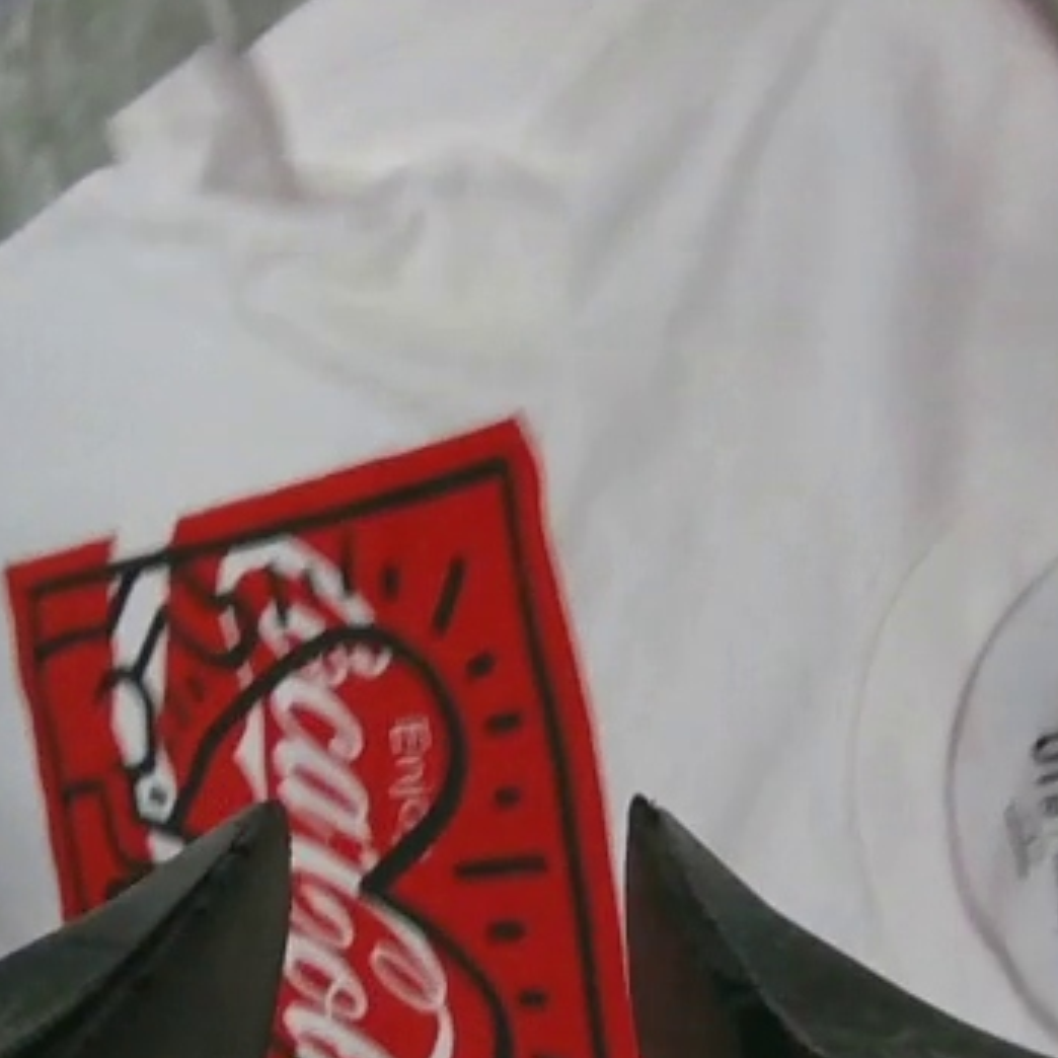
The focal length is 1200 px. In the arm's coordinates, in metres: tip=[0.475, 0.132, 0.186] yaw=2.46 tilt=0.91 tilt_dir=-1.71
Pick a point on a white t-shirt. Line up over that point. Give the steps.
White t-shirt: at (791, 281)
Where the gripper would land: (876, 683)
Gap right in the image ~ -0.025 m
Gap up in the image ~ 0.099 m
Image right, in the arm's axes = (cos(yaw), sin(yaw)) = (cos(2.46), sin(2.46)) = (-0.777, 0.630)
Image up, in the arm's axes = (-sin(yaw), cos(yaw)) = (-0.630, -0.777)
Move = gap right * image right + gap up * image up = -0.025 * (-0.777, 0.630) + 0.099 * (-0.630, -0.777) = (-0.043, -0.093) m
Goal = tip + move = (0.475, 0.132) + (-0.043, -0.093) = (0.432, 0.039) m
Distance to move = sqrt((-0.043)**2 + (-0.093)**2) = 0.102 m
Lined up already (within 0.02 m)? 0.102 >= 0.02, so no
